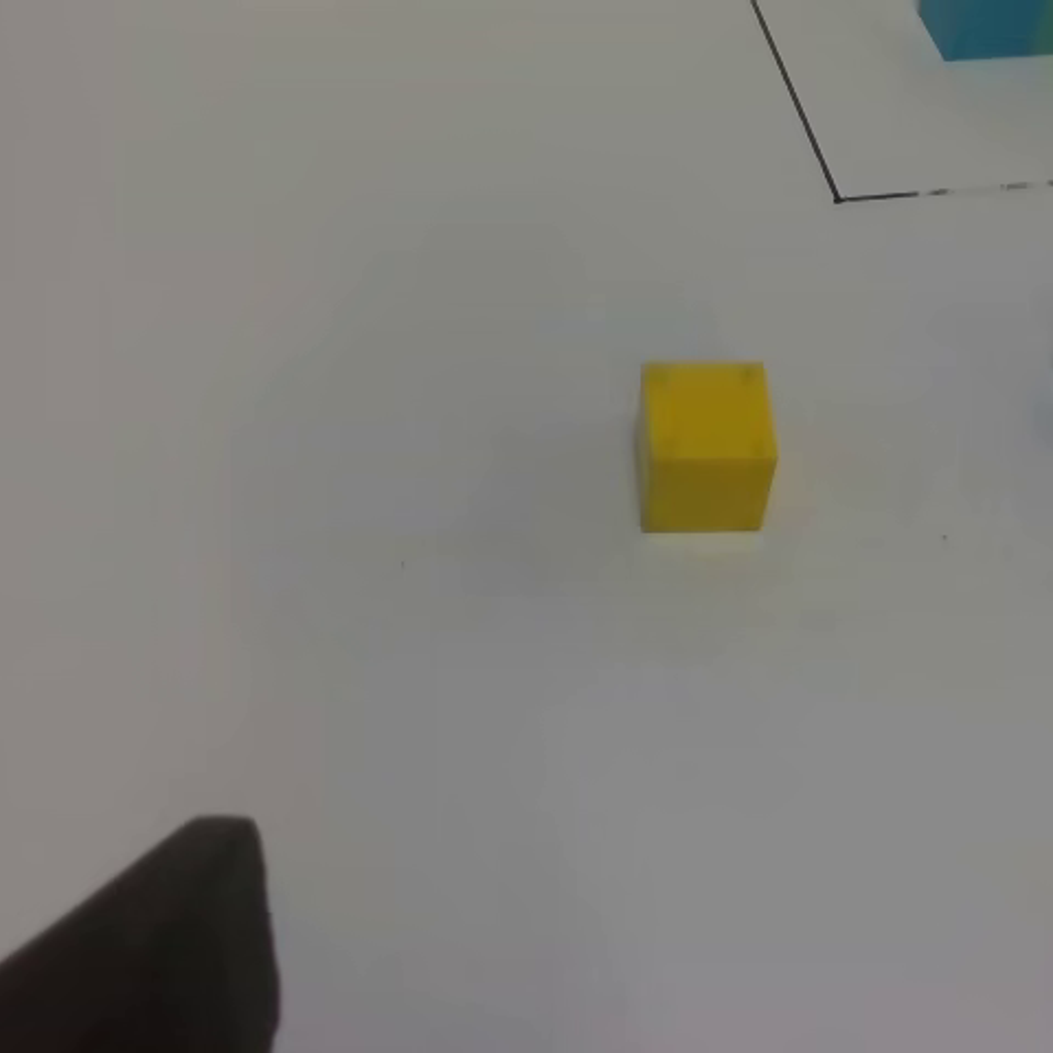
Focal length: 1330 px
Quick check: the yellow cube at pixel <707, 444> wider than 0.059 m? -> no
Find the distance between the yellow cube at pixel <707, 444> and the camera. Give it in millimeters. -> 412
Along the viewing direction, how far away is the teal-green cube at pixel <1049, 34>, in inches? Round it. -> 24
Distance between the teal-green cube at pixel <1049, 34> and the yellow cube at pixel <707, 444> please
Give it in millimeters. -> 318
